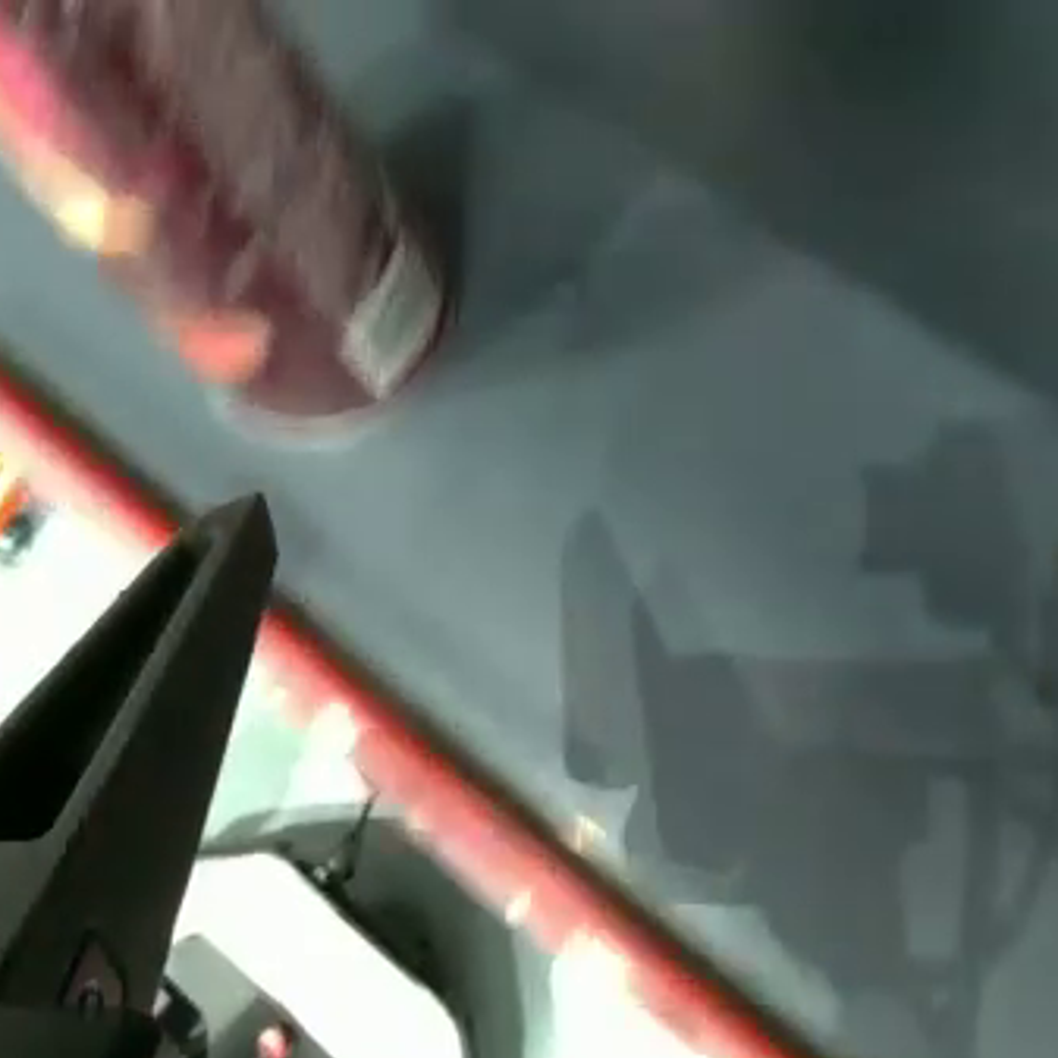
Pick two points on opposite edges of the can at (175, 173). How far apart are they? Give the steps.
Real size ≈ 5.2 cm
Edges: (90, 249), (306, 58)
Size in pixels = sqrt((306 - 90)^2 + (249 - 58)^2) = 288 px
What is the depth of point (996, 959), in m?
0.223
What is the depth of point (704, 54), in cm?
27.4
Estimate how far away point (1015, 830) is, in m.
0.229
